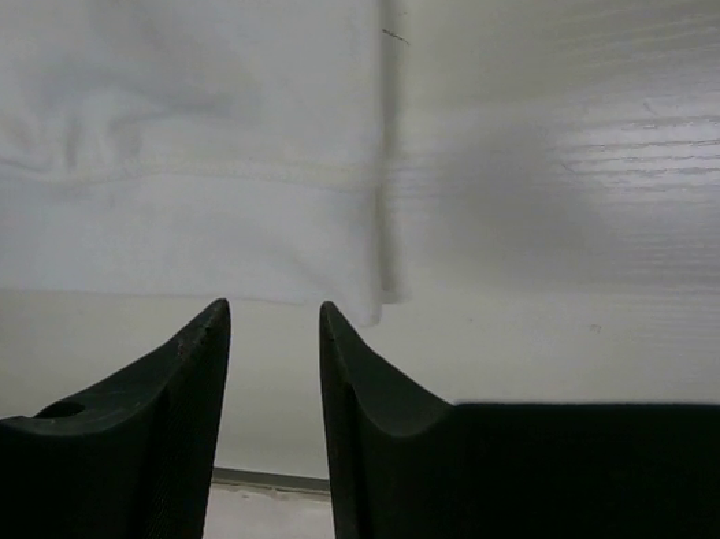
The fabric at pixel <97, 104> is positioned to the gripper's left.
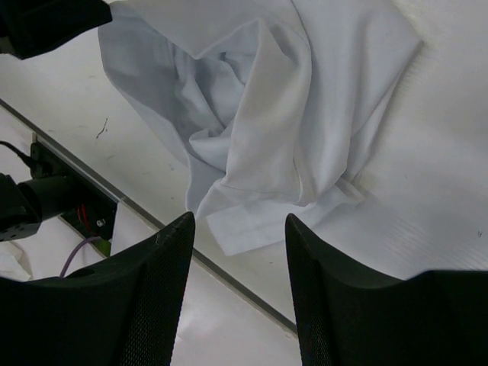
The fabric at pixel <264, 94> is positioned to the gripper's right.
